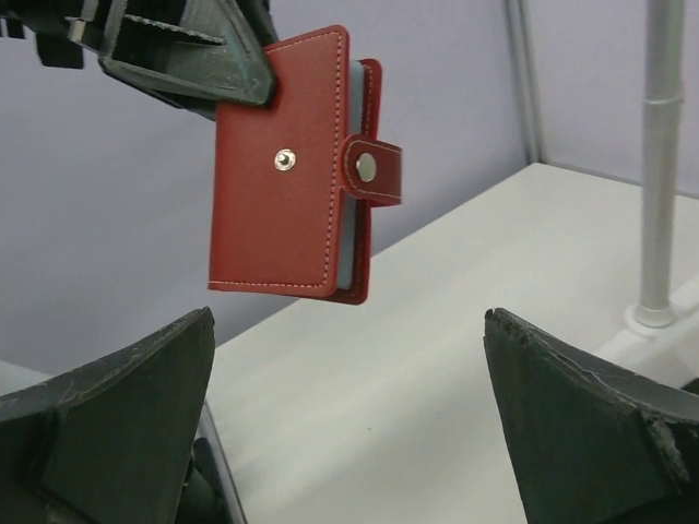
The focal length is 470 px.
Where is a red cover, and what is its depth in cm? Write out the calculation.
Pixel: (275, 206)
Edges: (302, 296), (314, 32)
Apparent size = √((314 - 302)² + (296 - 32)²) = 264 px
Actual size ≈ 10.2 cm
Distance = focal length · actual size / apparent size = 470 · 10.2 / 264 = 18.2 cm
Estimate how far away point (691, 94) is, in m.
0.608
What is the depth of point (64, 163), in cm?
58.6
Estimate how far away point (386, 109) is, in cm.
75.1
